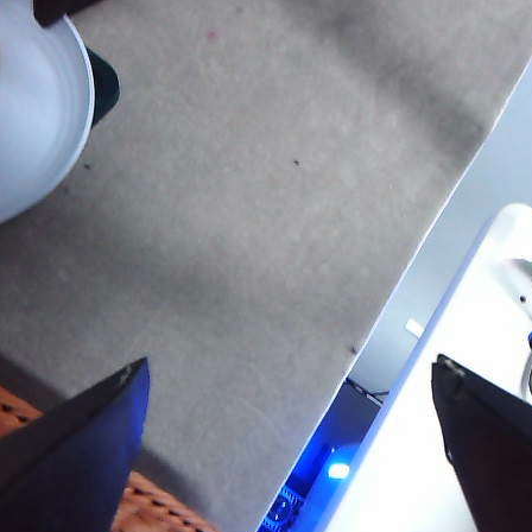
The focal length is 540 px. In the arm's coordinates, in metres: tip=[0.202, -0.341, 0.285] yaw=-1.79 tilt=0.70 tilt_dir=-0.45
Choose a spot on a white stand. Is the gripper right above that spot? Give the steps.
White stand: pixel (518, 371)
Where the gripper would land: (220, 421)
Gap right in the picture: about 0.246 m
Gap up in the picture: about 0.042 m
Picture right, in the arm's axes = (cos(yaw), sin(yaw)) = (cos(-1.79), sin(-1.79)) = (-0.217, -0.976)
Picture up, in the arm's axes = (-sin(yaw), cos(yaw)) = (0.976, -0.217)
Move = gap right * picture right + gap up * picture up = 0.246 * (-0.217, -0.976) + 0.042 * (0.976, -0.217) = (-0.012, -0.249) m
Goal = tip + move = (0.202, -0.341) + (-0.012, -0.249) = (0.190, -0.590) m
Length of the move = sqrt((-0.012)^2 + (-0.249)^2) = 0.249 m
Lined up (within 0.02 m)? 0.249 >= 0.02, so no
